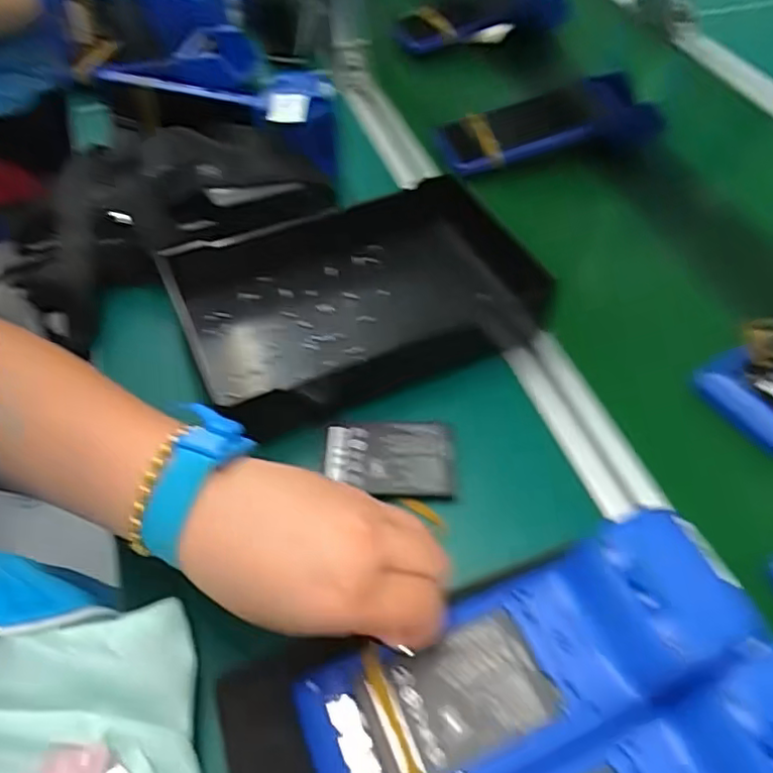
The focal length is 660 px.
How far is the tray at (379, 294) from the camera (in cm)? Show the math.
Opposite edges: (206, 394), (542, 267)
Actual size ≈ 27.5 cm
Size in pixels = sqrt((542 - 206)^2 + (394 - 267)^2) = 359 px
Depth = focal length * actual size / size in pixels = 660 * 27.5 / 359 = 50.6 cm
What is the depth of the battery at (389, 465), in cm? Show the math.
Opposite edges: (324, 458), (455, 461)
Actual size ≈ 8.7 cm
Size in pixels = sqrt((455 - 324)^2 + (461 - 458)^2) = 131 px
Depth = focal length * actual size / size in pixels = 660 * 8.7 / 131 = 43.8 cm
